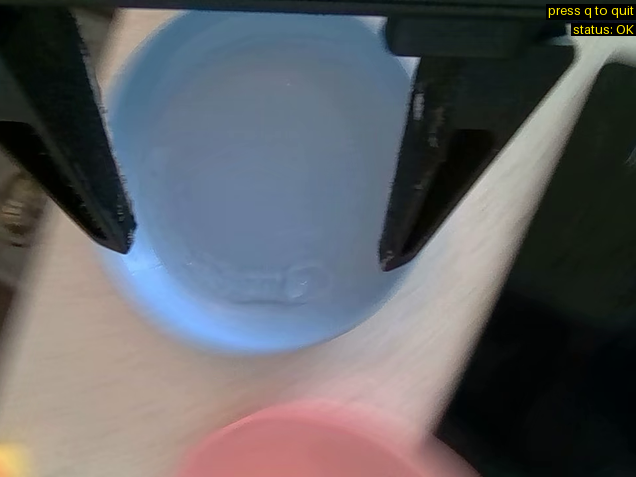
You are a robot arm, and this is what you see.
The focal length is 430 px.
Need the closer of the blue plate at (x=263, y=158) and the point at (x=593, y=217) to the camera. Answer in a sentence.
Of the blue plate at (x=263, y=158) and the point at (x=593, y=217), the camera is closer to the point at (x=593, y=217).
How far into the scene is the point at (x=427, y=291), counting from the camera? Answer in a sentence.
As far as I can tell, the point at (x=427, y=291) is 0.247 m from the camera.
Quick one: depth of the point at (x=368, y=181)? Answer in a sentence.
The distance from the camera to the point at (x=368, y=181) is 0.245 m.
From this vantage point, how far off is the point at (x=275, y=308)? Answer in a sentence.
From the viewpoint of this photo, the point at (x=275, y=308) is 0.260 m away.
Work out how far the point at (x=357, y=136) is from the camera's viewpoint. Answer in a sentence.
Looking through the camera, the point at (x=357, y=136) is about 0.246 m away.
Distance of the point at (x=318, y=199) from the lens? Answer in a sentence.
From the lens, the point at (x=318, y=199) is about 0.257 m away.
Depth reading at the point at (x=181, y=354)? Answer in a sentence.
Relative to the camera, the point at (x=181, y=354) sits at a depth of 0.286 m.
